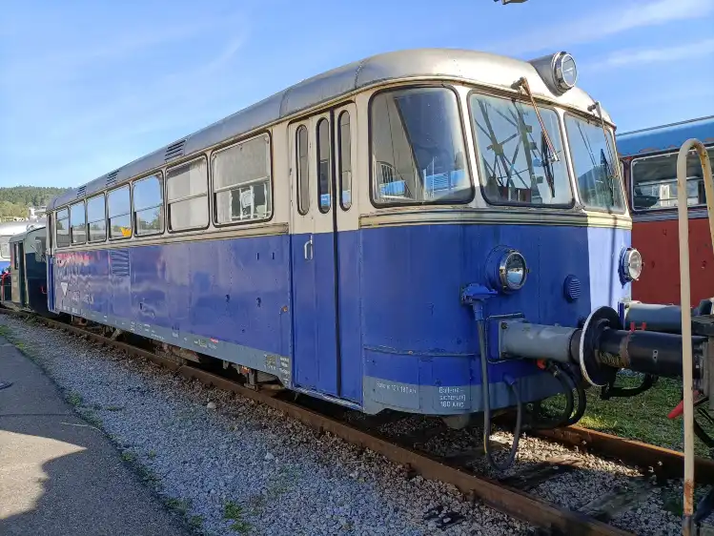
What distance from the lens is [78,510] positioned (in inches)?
160

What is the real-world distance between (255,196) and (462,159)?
213 centimetres

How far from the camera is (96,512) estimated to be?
4.02 metres

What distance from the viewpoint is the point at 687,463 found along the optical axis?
98.8 inches

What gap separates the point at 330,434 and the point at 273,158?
7.97ft

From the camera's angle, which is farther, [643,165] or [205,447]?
[643,165]

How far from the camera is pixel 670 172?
8.22m

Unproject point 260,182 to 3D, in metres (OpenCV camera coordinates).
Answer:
(-0.84, -0.74, 5.22)

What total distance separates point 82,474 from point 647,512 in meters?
4.04

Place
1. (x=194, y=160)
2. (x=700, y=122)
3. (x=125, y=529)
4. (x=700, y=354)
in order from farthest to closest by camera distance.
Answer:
1. (x=700, y=122)
2. (x=194, y=160)
3. (x=125, y=529)
4. (x=700, y=354)

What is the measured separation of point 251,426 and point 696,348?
4120 mm

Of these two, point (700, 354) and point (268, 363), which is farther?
point (268, 363)

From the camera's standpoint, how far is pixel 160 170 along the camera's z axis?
7.23 metres

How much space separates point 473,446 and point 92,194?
7.96 meters

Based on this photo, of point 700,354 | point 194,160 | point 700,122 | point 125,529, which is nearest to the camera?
point 700,354

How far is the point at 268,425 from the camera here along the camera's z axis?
228 inches

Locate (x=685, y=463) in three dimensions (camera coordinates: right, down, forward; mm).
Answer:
(1377, 816, 2513)

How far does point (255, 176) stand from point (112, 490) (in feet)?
8.96

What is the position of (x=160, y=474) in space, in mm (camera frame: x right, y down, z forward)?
(-1545, 1623, 4724)

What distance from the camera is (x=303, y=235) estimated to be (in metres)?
4.73

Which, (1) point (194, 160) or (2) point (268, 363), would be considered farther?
(1) point (194, 160)

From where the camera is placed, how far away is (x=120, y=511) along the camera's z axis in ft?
13.2

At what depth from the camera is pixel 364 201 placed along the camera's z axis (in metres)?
4.10
